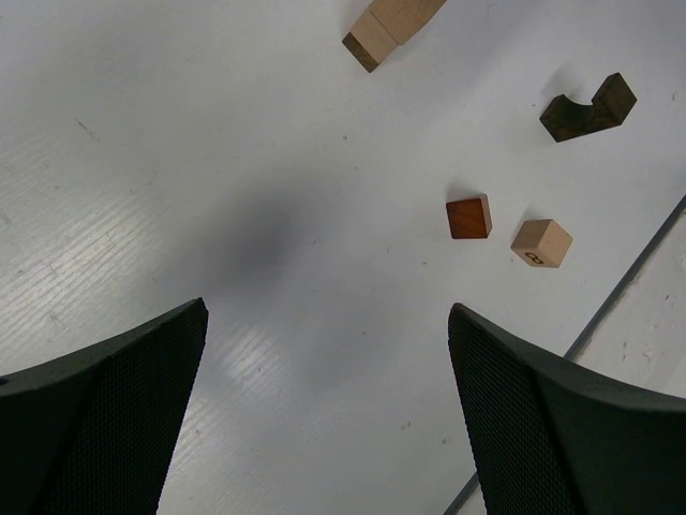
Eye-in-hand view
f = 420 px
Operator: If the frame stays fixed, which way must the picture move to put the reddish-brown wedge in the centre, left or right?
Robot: Left
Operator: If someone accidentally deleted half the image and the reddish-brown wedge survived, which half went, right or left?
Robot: Left
